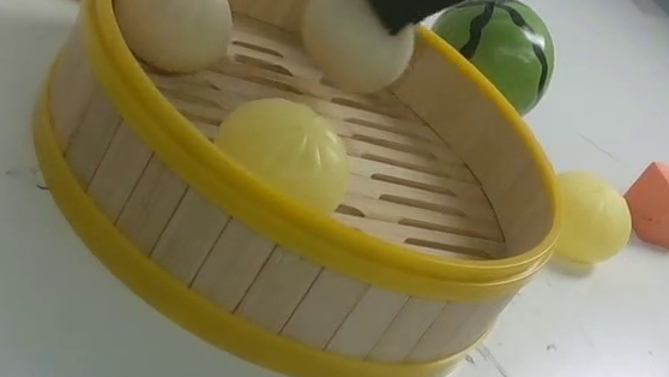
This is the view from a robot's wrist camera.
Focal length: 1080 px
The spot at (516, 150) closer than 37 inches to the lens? Yes
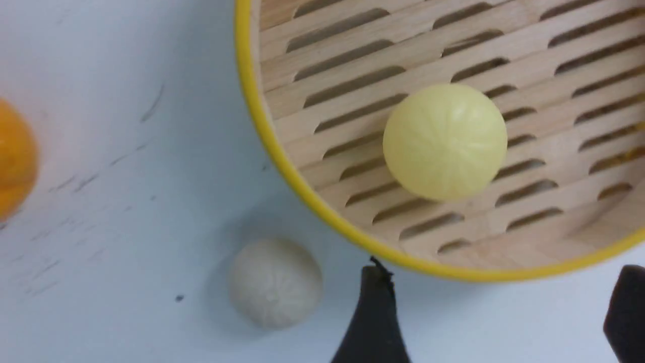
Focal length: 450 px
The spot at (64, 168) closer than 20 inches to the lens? Yes
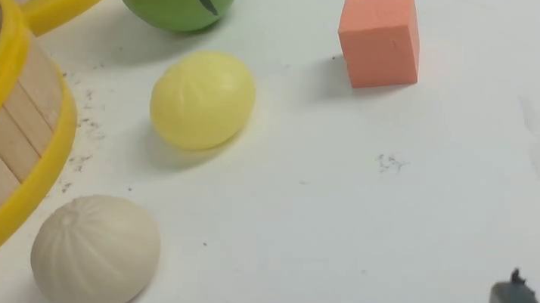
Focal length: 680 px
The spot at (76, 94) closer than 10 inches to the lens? No
